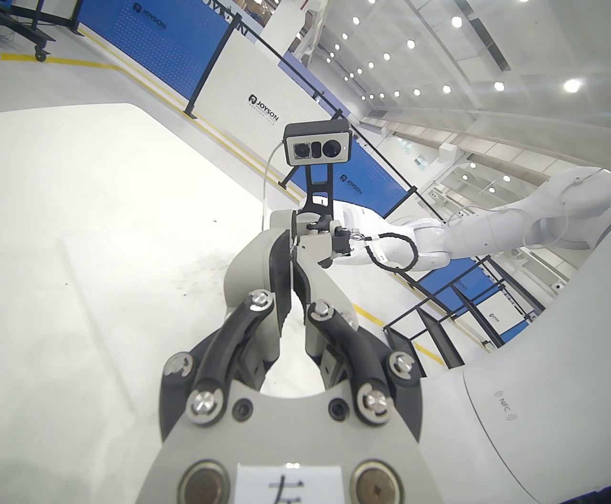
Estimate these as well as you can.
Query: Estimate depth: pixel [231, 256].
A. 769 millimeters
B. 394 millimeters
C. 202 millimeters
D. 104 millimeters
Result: B
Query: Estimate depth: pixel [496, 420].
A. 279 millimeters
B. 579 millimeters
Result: A
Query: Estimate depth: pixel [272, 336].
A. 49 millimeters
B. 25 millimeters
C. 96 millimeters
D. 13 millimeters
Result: C
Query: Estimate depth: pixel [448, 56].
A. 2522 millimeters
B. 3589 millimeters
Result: B
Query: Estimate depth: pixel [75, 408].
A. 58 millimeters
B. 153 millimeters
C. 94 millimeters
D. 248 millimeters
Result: B
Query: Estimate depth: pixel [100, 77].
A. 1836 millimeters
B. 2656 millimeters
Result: A
